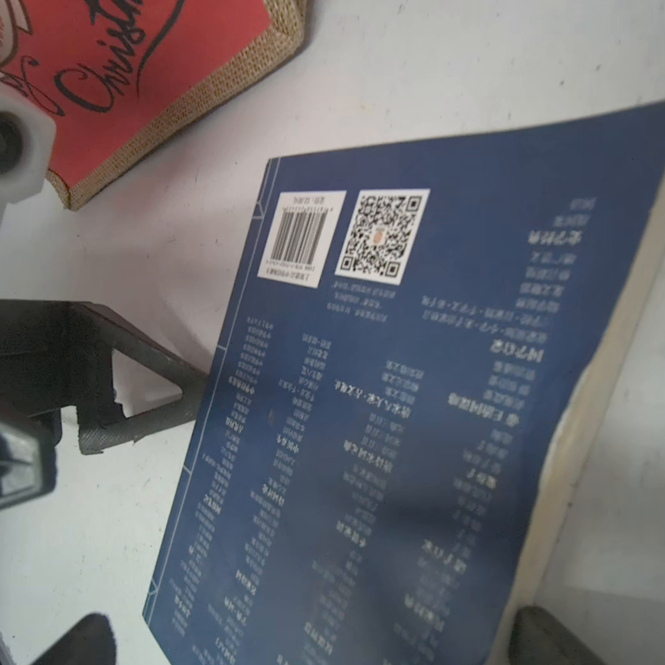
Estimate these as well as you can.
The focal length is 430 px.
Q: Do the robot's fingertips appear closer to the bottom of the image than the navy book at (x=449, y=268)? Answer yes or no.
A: Yes.
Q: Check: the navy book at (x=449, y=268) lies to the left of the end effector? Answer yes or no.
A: No
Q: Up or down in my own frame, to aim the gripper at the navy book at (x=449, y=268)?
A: Move the gripper up.
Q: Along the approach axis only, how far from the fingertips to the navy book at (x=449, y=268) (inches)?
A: I'd say 1.8 inches.
